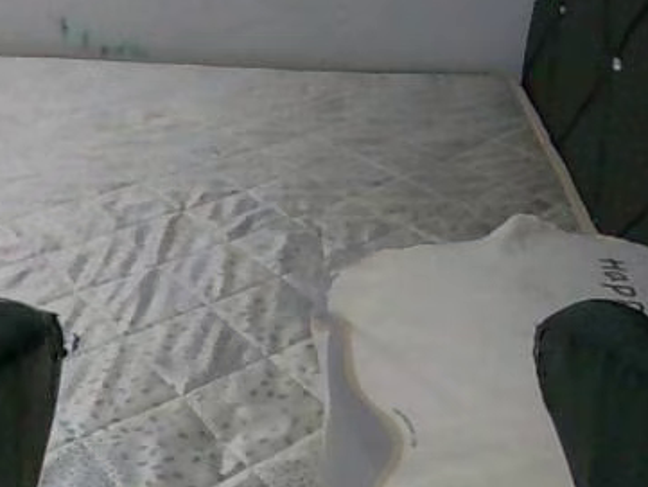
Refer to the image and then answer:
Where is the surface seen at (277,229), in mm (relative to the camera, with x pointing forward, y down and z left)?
(849, -15, 55)

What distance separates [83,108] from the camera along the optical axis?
44.61 inches

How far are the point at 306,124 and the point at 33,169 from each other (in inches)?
15.69

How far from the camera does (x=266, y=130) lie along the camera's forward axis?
3.545ft

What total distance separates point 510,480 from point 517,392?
0.060m

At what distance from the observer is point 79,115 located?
1105 millimetres

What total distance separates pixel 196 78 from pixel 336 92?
0.803 feet

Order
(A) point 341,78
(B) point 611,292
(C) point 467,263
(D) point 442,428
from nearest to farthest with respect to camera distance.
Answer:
(D) point 442,428, (B) point 611,292, (C) point 467,263, (A) point 341,78

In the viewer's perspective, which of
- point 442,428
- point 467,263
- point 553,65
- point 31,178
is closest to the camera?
point 442,428

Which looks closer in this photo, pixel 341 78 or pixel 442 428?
pixel 442 428

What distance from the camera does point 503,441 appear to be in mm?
386

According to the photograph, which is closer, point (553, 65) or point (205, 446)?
point (205, 446)

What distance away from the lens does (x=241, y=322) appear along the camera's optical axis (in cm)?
70.2

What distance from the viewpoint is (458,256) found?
579mm

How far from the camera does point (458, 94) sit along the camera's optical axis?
121.3cm

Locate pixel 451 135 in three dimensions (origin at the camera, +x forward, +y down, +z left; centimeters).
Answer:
(108.2, -15.2, -17.9)

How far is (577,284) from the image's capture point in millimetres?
498

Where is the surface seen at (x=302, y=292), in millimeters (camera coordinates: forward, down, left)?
(750, 51, 23)

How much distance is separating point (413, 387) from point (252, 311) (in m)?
0.299

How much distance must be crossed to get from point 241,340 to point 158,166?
0.380m

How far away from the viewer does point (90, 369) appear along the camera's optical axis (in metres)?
0.632

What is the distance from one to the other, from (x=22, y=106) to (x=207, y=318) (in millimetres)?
634

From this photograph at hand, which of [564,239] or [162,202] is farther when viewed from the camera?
[162,202]
